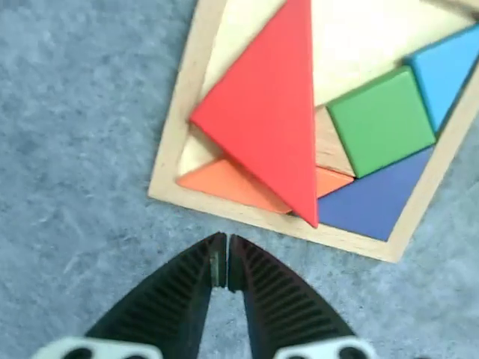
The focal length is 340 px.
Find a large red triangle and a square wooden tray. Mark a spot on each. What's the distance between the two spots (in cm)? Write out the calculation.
Large red triangle: at (266, 123), depth ≈ 14.1 cm
Square wooden tray: at (173, 188), depth ≈ 15.2 cm
Gap across the image ≈ 4.9 cm
Depth gap = 15.2 - 14.1 = 1.1 cm
Total distance = √(gap across the image² + depth gap²) = √(4.9² + 1.1²) = 5.0 cm
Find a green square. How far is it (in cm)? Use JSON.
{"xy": [382, 120], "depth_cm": 14.2}
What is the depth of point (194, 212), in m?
0.164
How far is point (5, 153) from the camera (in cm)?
15.4
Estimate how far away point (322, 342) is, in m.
0.077
